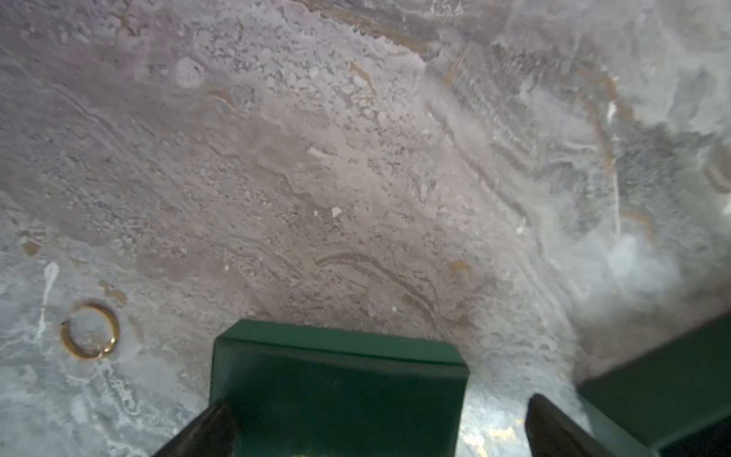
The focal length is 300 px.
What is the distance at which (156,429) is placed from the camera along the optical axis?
11.5 cm

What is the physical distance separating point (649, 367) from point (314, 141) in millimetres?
151

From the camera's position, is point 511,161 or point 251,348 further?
point 511,161

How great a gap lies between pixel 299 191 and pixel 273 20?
57 mm

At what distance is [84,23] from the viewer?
11.1cm

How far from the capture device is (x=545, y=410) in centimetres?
8.0

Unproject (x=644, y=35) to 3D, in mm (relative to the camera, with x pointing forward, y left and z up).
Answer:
(110, -104, 68)

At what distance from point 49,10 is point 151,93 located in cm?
4.1

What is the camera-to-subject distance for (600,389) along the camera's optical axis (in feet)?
0.36

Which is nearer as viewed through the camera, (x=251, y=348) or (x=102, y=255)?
(x=251, y=348)

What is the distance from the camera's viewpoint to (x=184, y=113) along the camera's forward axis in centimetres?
11.1

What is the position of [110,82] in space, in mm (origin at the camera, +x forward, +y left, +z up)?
(111, 90, 48)

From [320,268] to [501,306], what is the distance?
2.82 inches

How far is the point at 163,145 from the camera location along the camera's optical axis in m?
0.11

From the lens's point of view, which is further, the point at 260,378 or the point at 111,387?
the point at 111,387

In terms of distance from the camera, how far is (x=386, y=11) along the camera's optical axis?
11.0 cm

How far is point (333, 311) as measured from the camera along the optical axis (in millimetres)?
113
